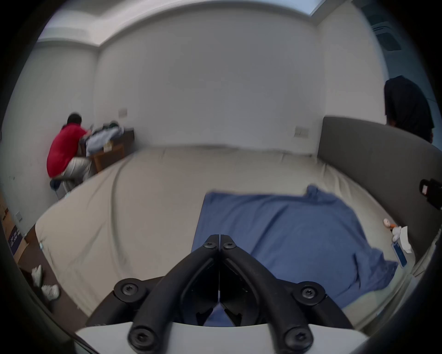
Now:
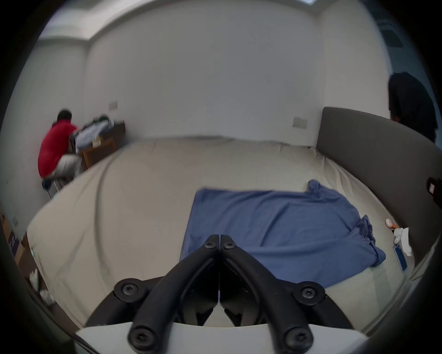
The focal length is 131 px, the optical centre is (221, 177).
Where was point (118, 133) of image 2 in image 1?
[127, 140]
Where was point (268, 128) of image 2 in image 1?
[271, 138]
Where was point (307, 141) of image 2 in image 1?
[309, 149]
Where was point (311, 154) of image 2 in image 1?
[312, 161]
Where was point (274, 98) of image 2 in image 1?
[276, 109]
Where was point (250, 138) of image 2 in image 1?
[254, 148]
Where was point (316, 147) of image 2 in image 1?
[317, 155]
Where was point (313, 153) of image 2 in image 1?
[314, 161]
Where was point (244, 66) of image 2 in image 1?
[248, 79]
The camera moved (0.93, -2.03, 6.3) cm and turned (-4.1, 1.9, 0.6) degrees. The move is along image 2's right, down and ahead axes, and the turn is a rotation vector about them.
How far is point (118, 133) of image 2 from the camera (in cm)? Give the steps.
Match in image 1: (127, 140)
Lens distortion: too large to triangulate
Estimated depth ≈ 114.1 cm
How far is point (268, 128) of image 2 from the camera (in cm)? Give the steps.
Match in image 1: (271, 138)
Lens distortion: too large to triangulate
Estimated depth ≈ 121.4 cm
